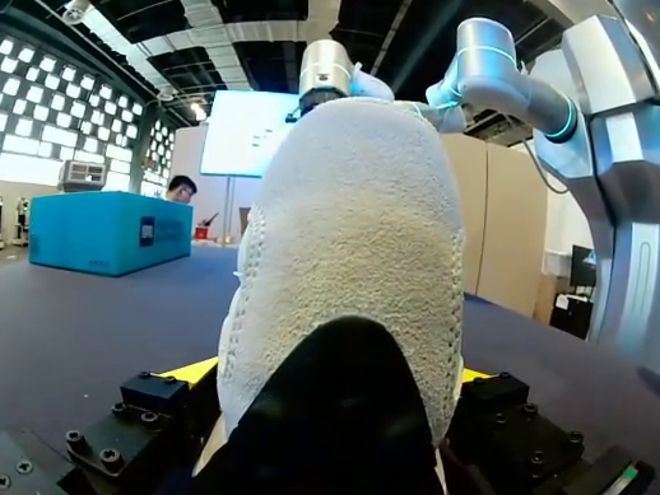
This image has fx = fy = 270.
Operator: So is the surface at (482, 159) further from the camera than 4 m, would you say? Answer yes or no.
Robot: no
Operator: So is the surface at (535, 228) further from the camera than 0.96 m, would you say? Answer yes or no.
Robot: yes
Operator: So is the surface at (256, 126) further from the camera than 4 m, would you say? Answer yes or no.
Robot: no
Operator: So is the surface at (537, 242) further from the camera than 5 m, would you say? Answer yes or no.
Robot: no
Operator: So is the surface at (500, 102) further from the camera than 0.17 m, would you say? Answer yes or no.
Robot: yes
